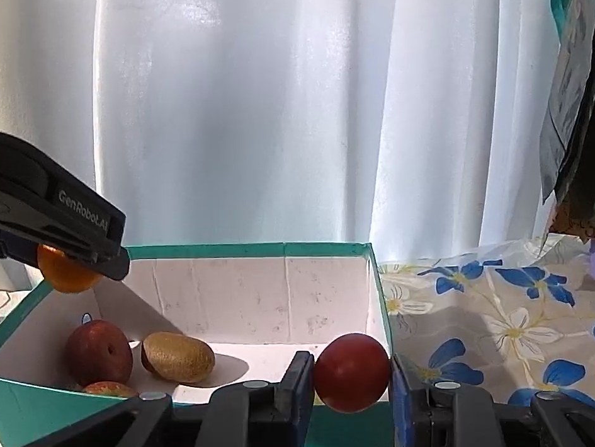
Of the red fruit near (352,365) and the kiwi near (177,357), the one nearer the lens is the red fruit.
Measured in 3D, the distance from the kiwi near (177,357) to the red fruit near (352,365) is 30 cm.
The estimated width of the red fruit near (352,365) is 2 cm.
